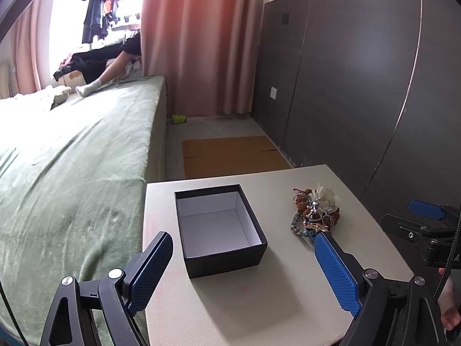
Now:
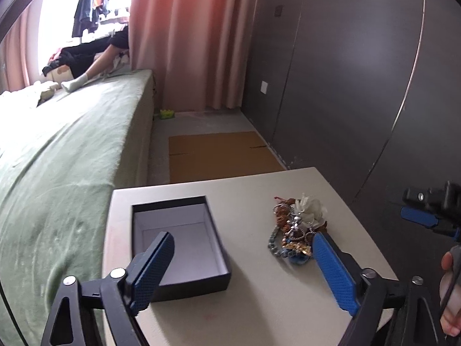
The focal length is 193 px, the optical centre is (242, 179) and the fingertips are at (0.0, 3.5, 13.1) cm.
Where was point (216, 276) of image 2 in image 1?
[253, 246]
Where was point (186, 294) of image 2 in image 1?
[223, 268]
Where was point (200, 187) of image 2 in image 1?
[229, 180]
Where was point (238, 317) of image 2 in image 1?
[269, 287]
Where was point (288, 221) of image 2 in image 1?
[307, 206]
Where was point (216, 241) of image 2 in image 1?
[250, 219]
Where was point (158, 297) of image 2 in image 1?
[196, 273]
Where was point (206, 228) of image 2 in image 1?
[237, 213]
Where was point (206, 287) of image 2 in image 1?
[242, 259]
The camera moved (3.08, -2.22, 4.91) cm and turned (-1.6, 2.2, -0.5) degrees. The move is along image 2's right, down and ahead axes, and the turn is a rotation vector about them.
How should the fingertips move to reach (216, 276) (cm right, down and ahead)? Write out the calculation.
Match in image 1: (253, 246)
Lens distortion: too large to triangulate
Depth by eye ≈ 16.9 cm
Right of the camera ≈ -2.5 cm
Down from the camera ≈ 9.4 cm
From the fingertips = (right, down, depth) - fingertips = (-2.5, 9.4, 16.9) - (0.0, 3.5, 13.1) = (-2.5, 5.9, 3.8) cm
Is that point where the fingertips would close? no
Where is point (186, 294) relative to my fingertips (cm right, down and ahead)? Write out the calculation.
Match in image 1: (223, 268)
Lens distortion: too large to triangulate
Depth by eye ≈ 18.2 cm
Right of the camera ≈ -6.3 cm
Down from the camera ≈ 12.8 cm
From the fingertips = (right, down, depth) - fingertips = (-6.3, 12.8, 18.2) - (0.0, 3.5, 13.1) = (-6.3, 9.3, 5.1) cm
Is that point where the fingertips would close? no
